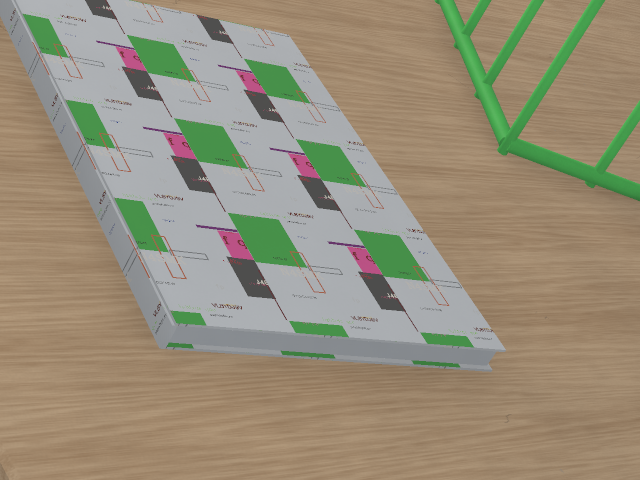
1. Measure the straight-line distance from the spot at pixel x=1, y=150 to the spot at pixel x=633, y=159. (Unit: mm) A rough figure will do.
around 372mm
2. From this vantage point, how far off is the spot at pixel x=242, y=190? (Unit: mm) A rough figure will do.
around 553mm
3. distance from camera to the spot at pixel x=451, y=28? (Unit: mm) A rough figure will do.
around 799mm
